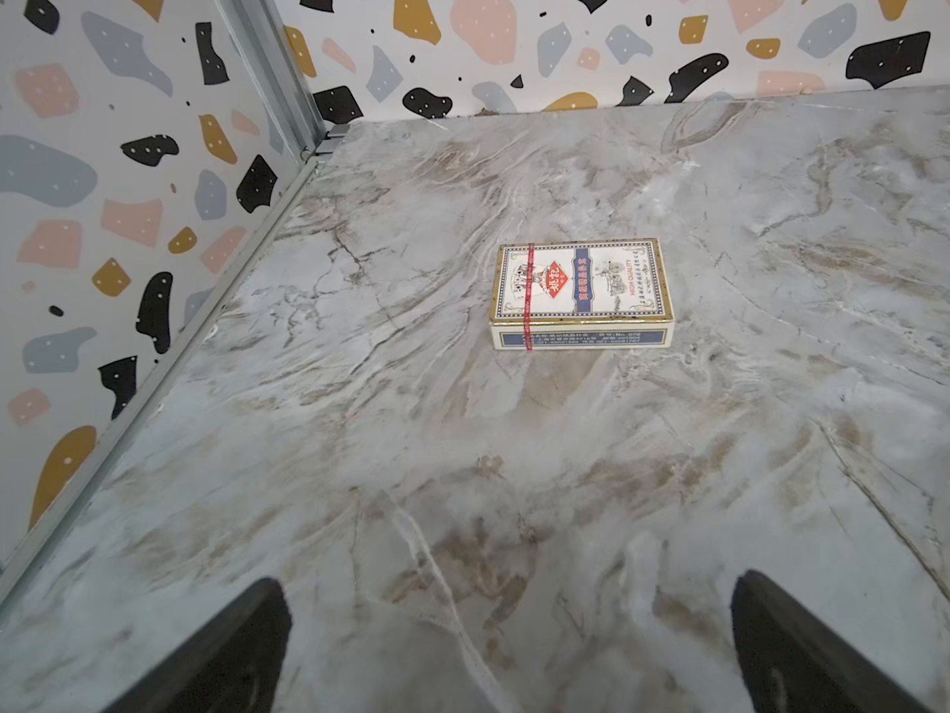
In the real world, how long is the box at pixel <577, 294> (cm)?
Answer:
8.7
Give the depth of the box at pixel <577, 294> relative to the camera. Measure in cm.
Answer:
22.6
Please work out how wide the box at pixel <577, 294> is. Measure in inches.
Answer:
2.3
